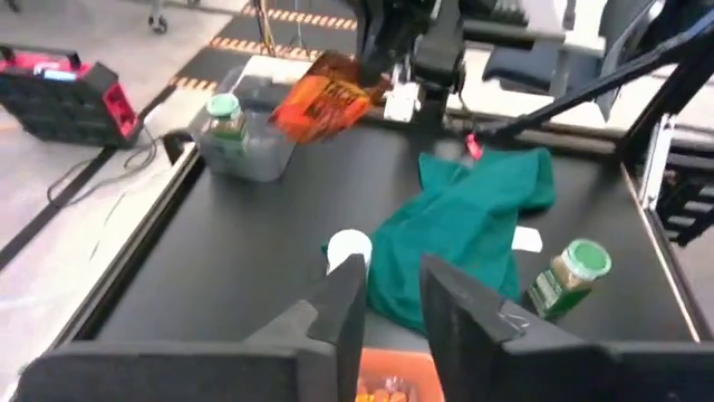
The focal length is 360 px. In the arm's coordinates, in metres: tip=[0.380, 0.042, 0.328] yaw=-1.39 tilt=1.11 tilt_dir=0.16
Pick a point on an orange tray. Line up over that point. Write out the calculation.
Orange tray: at (407, 366)
Spot straight below the gripper: below the picture
Offset right in the picture ≈ 0.050 m
Offset up in the picture ≈ 0.066 m
Picture right, in the arm's axes = (cos(yaw), sin(yaw)) = (cos(-1.39), sin(-1.39)) = (0.180, -0.984)
Picture up, in the arm's axes = (-sin(yaw), cos(yaw)) = (0.984, 0.180)
Move = offset right * picture right + offset up * picture up = 0.050 * (0.180, -0.984) + 0.066 * (0.984, 0.180) = (0.074, -0.037) m
New position = tip + move = (0.380, 0.042) + (0.074, -0.037) = (0.454, 0.005) m
Distance to move = sqrt(0.074^2 + (-0.037)^2) = 0.083 m
Lined up before moving (within 0.02 m)? 0.083 >= 0.02, so no
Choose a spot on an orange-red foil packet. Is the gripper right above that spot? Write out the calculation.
Orange-red foil packet: at (326, 104)
Spot straight below the gripper: below the picture
Offset right in the picture ≈ -0.037 m
Offset up in the picture ≈ 0.223 m
Picture right, in the arm's axes = (cos(yaw), sin(yaw)) = (cos(-1.39), sin(-1.39)) = (0.180, -0.984)
Picture up, in the arm's axes = (-sin(yaw), cos(yaw)) = (0.984, 0.180)
Move = offset right * picture right + offset up * picture up = -0.037 * (0.180, -0.984) + 0.223 * (0.984, 0.180) = (0.213, 0.077) m
New position = tip + move = (0.380, 0.042) + (0.213, 0.077) = (0.593, 0.119) m
Distance to move = sqrt(0.213^2 + 0.077^2) = 0.226 m
Lined up (within 0.02 m)? 0.226 >= 0.02, so no
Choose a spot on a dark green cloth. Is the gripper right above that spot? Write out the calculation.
Dark green cloth: at (454, 222)
Spot straight below the gripper: below the picture
Offset right in the picture ≈ 0.126 m
Offset up in the picture ≈ 0.248 m
Picture right, in the arm's axes = (cos(yaw), sin(yaw)) = (cos(-1.39), sin(-1.39)) = (0.180, -0.984)
Picture up, in the arm's axes = (-sin(yaw), cos(yaw)) = (0.984, 0.180)
Move = offset right * picture right + offset up * picture up = 0.126 * (0.180, -0.984) + 0.248 * (0.984, 0.180) = (0.267, -0.079) m
New position = tip + move = (0.380, 0.042) + (0.267, -0.079) = (0.647, -0.037) m
Distance to move = sqrt(0.267^2 + (-0.079)^2) = 0.278 m
Lined up (within 0.02 m)? 0.278 >= 0.02, so no
